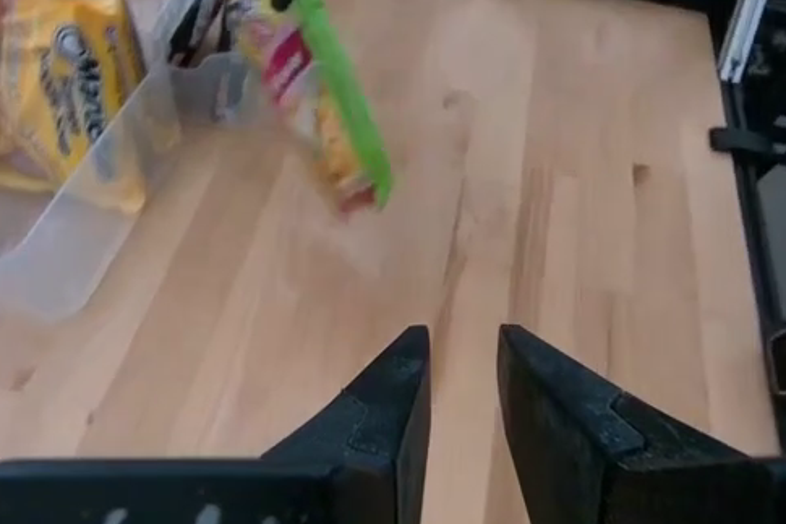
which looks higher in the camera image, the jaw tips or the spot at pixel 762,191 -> The spot at pixel 762,191 is higher in the camera image.
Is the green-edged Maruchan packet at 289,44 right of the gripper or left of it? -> Left for the green-edged Maruchan packet at 289,44.
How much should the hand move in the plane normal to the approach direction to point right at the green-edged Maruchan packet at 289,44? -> Shift 2.5 in left and 2.6 in up.
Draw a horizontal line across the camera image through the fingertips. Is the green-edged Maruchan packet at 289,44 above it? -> Yes.
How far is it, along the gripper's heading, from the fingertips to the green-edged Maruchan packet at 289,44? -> Still 5.1 in.
